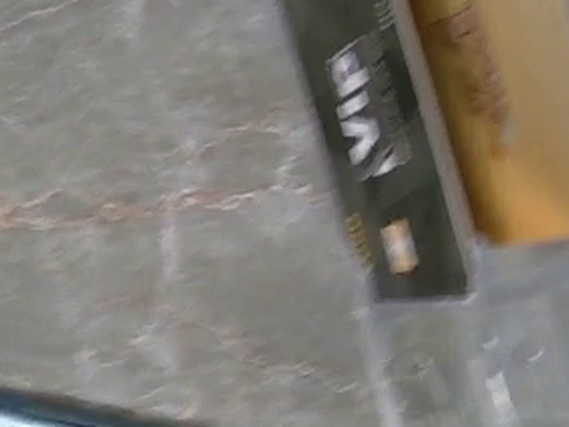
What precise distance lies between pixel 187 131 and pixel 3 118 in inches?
2.25

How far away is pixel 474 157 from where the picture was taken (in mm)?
177

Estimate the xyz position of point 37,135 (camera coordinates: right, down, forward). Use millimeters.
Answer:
(-73, -23, 231)

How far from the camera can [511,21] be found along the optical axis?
0.525 feet

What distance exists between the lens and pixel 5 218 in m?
0.233

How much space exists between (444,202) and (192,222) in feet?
0.273

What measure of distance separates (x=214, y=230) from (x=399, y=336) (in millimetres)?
59

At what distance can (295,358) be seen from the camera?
0.224 metres

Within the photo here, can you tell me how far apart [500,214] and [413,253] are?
2.1 cm

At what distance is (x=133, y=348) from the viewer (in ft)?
0.751

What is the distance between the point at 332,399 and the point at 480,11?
111 mm

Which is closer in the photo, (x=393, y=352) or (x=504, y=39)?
(x=504, y=39)

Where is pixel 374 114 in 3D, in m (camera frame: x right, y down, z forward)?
(0.020, -0.022, 0.184)

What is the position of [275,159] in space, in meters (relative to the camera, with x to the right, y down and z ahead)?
(-0.003, -0.015, 0.224)

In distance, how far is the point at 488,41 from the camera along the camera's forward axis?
166mm

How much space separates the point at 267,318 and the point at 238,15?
0.278 feet

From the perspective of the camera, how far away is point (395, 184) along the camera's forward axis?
18.3 cm

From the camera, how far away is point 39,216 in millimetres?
232

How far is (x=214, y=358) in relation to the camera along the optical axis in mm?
226

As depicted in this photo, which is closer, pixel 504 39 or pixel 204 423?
pixel 504 39
